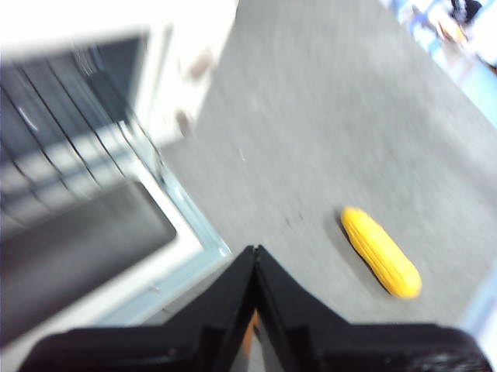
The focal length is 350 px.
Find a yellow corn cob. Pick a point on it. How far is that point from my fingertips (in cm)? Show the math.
Where the fingertips would meet: pixel (257, 270), depth ≈ 12.3 cm
Yellow corn cob: pixel (394, 270), depth ≈ 45.7 cm
Forward = object depth - fingertip depth = 45.7 - 12.3 = 33.4 cm
Right of the fingertips ≈ 17.9 cm
Down from the fingertips ≈ 8.0 cm
Distance = √(forward² + right² + down²) = √(33.4² + 17.9² + 8.0²) = 38.7 cm
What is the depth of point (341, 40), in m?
0.73
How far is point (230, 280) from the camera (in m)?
0.10
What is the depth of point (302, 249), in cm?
46.2
